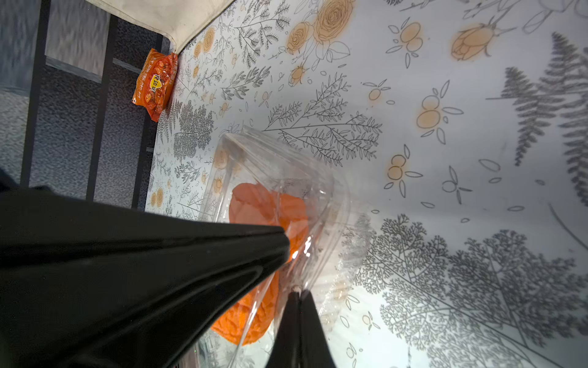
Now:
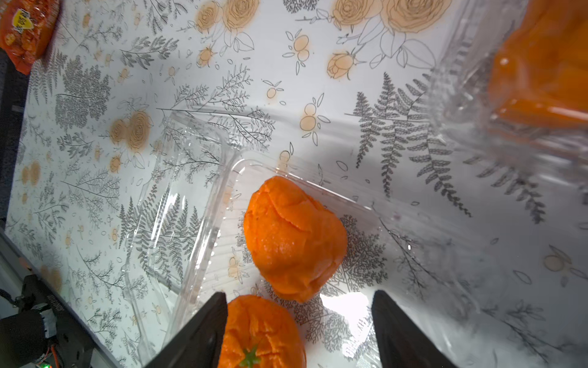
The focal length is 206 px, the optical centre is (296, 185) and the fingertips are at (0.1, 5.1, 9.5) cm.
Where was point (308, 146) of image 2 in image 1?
[432, 146]
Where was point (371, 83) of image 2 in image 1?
[528, 52]
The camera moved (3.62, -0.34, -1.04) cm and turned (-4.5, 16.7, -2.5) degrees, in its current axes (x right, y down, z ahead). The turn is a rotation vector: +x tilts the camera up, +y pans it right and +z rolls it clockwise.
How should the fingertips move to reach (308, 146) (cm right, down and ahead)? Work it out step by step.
In image 1: (432, 146)
Lens distortion: small
Without the rotation = (432, 146) rotated by (4.5, -16.7, 2.5) degrees = (361, 139)
Shift in x = 361 - 308 = 53 px
Pixels from centre = 361 - 296 = 65 px
Depth = (focal length · move right - pixels from centre · move ahead) / shift = (206 · 3.62 - 65 · (-1.04)) / 53 = (745.72 - (-67.6)) / 53 = 813.32 / 53 = 15.3 cm
Right of the camera ≈ 0.9 cm
Down from the camera ≈ -2.7 cm
From the fingertips = (right, down, depth) - fingertips = (0.9, -2.7, 15.3) - (0.1, 5.1, 9.5) = (0.8, -7.8, 5.8) cm
Between the fingers? no
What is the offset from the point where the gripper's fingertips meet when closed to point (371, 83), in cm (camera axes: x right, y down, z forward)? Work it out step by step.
In image 1: (528, 52)
Lens distortion: small
Without the rotation = (528, 52) rotated by (4.5, -16.7, 2.5) degrees = (434, 70)
Shift in x = 434 - 371 = 63 px
Pixels from centre = 434 - 296 = 138 px
Depth = (focal length · move right - pixels from centre · move ahead) / shift = (206 · 3.62 - 138 · (-1.04)) / 63 = (745.72 - (-143.52)) / 63 = 889.24 / 63 = 14.1 cm
Right of the camera ≈ 5.1 cm
Down from the camera ≈ -6.5 cm
From the fingertips = (right, down, depth) - fingertips = (5.1, -6.5, 14.1) - (0.1, 5.1, 9.5) = (5.0, -11.6, 4.6) cm
Between the fingers? no
